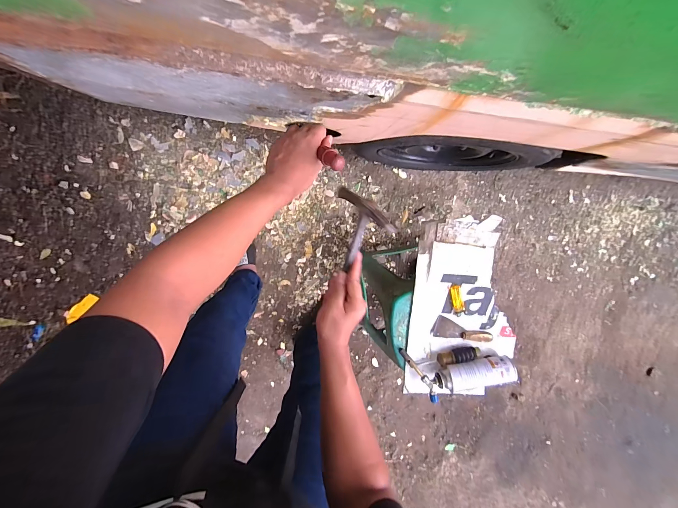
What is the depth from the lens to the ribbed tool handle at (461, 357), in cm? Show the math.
Edges: (436, 360), (480, 351)
Real size across the line of sight ≈ 11.5 cm
Size in the image = √((480 − 436)² + (360 − 351)²) = 45 px
Focal length ≈ 290 px
Distance = focal length × real size / size in the image = 290 × 11.5 / 45 = 74.1 cm
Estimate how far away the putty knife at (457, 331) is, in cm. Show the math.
Edges: (435, 321), (491, 341)
Real size across the line of sight ≈ 15.2 cm
Size in the image = √((491 − 435)² + (341 − 321)²) = 59 px
Distance = focal length × real size / size in the image = 290 × 15.2 / 59 = 74.7 cm
